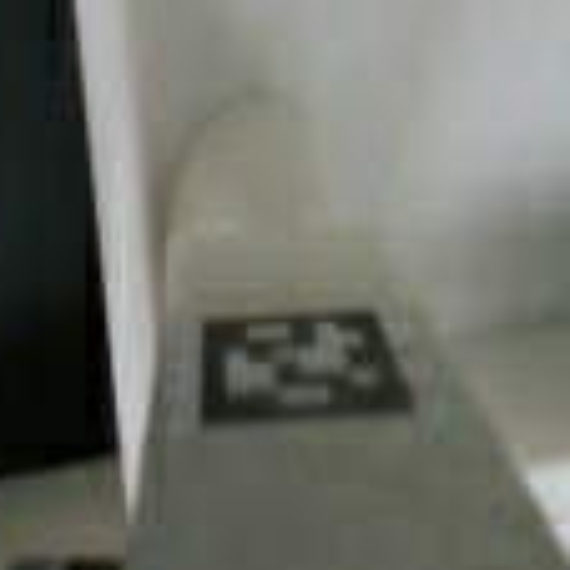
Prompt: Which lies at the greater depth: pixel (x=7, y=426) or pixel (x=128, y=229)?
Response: pixel (x=7, y=426)

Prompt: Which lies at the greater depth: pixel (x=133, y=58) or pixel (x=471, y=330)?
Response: pixel (x=471, y=330)

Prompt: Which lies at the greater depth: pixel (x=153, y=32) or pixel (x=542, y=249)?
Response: pixel (x=542, y=249)

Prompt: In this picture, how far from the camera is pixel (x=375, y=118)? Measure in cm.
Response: 14.8 cm

